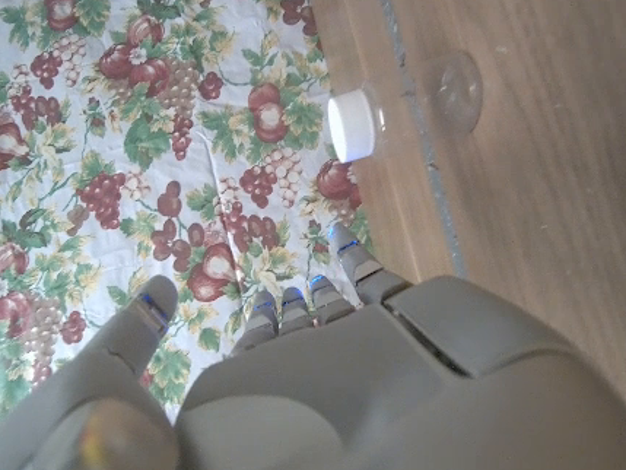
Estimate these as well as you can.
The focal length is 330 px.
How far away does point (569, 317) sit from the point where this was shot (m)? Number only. 0.170
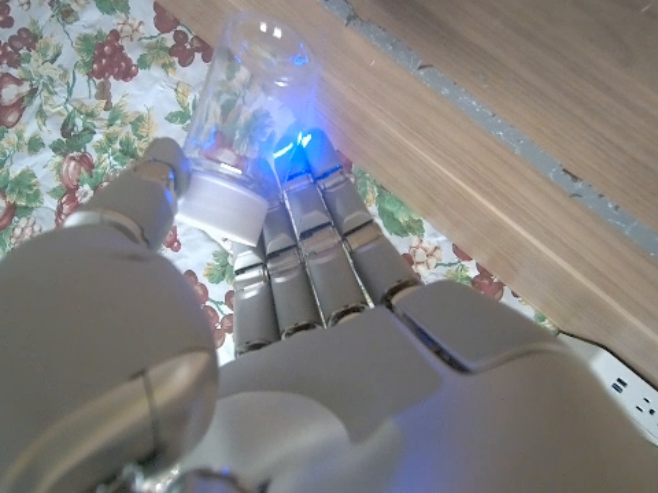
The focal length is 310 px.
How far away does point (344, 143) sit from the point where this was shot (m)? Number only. 0.439
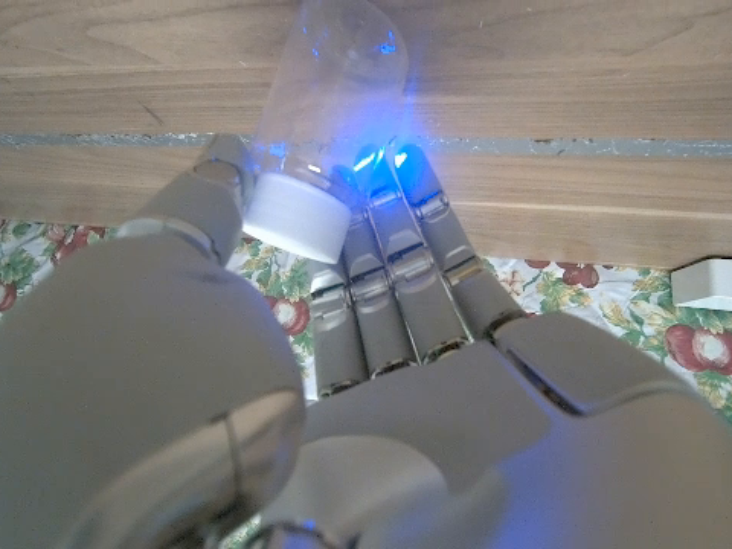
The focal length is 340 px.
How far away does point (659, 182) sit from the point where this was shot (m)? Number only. 0.265
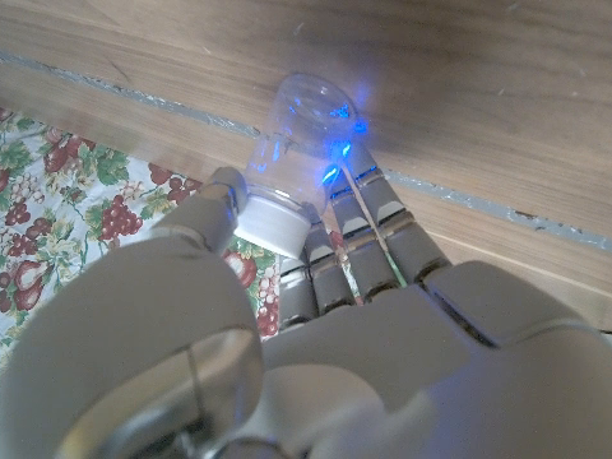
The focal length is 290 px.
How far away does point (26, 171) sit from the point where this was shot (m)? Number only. 0.657
